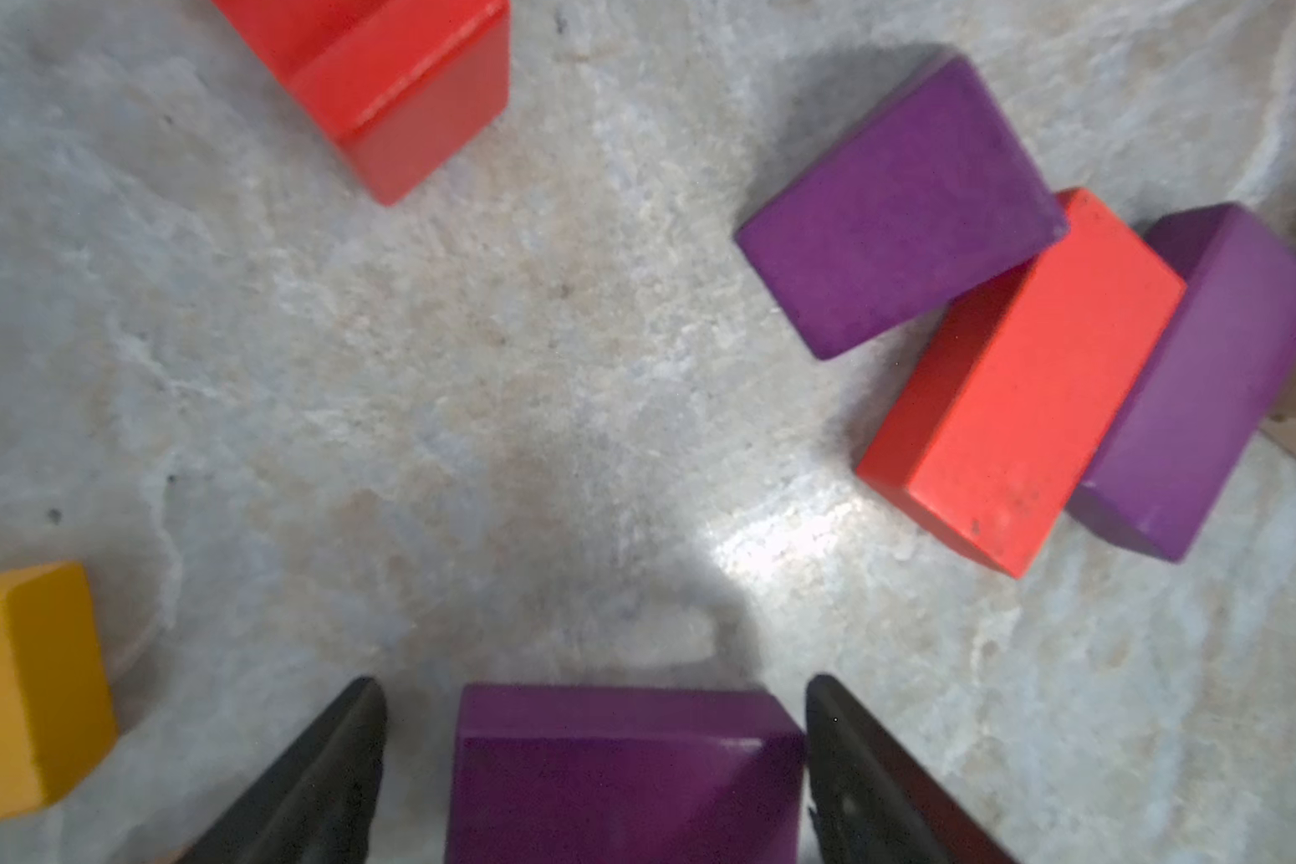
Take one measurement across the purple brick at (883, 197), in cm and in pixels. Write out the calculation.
Physical size ≈ 3.0 cm
Opposite edges: (844, 139), (952, 300)
Size in the image = √((952 − 844)² + (300 − 139)²) = 194 px
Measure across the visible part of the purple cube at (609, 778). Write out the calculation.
Physical size ≈ 5.6 cm
Opposite edges: (453, 778), (802, 778)
Size in the image = 802 − 453 = 349 px
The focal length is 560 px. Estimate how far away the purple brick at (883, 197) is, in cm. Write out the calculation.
Distance = focal length × physical size / size in the image = 560 × 3.0 / 194 = 8.7 cm
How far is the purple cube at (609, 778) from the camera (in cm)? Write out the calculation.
Distance = focal length × physical size / size in the image = 560 × 5.6 / 349 = 9.0 cm
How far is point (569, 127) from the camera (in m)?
0.098
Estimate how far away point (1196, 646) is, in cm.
12.4
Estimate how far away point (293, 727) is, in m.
0.095
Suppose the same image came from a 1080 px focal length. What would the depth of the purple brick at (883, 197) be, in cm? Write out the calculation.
Distance = focal length × physical size / size in the image = 1080 × 3.0 / 194 = 16.7 cm
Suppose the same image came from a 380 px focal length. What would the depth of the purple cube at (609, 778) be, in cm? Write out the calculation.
Distance = focal length × physical size / size in the image = 380 × 5.6 / 349 = 6.1 cm
